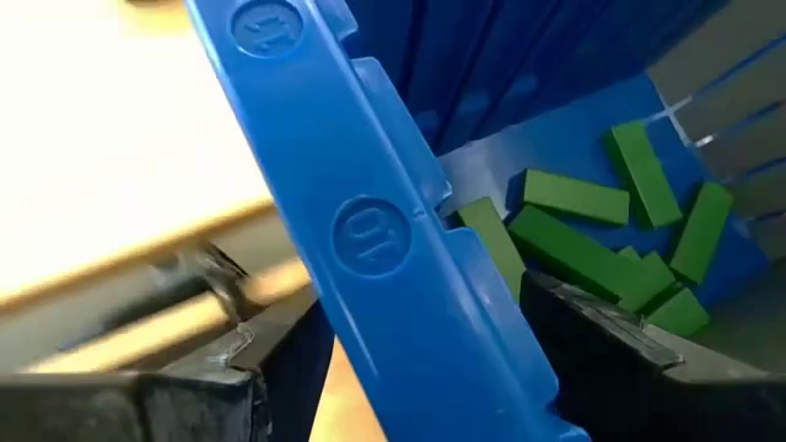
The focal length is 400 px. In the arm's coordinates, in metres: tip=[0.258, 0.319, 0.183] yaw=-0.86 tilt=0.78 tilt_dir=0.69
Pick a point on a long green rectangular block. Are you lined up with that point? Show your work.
Long green rectangular block: pixel (563, 249)
Going straight down, the gripper lands at: (408, 359)
Error right in the image ≈ 0.095 m
Error up in the image ≈ 0.060 m
Image right, in the arm's axes = (cos(yaw), sin(yaw)) = (cos(-0.86), sin(-0.86)) = (0.652, -0.758)
Image up, in the arm's axes = (-sin(yaw), cos(yaw)) = (0.758, 0.652)
Move = error right * image right + error up * image up = 0.095 * (0.652, -0.758) + 0.060 * (0.758, 0.652) = (0.107, -0.033) m
Target = tip + move = (0.258, 0.319) + (0.107, -0.033) = (0.365, 0.286) m
Length of the move = sqrt(0.107^2 + (-0.033)^2) = 0.112 m
Lined up (within 0.02 m)? 0.112 >= 0.02, so no
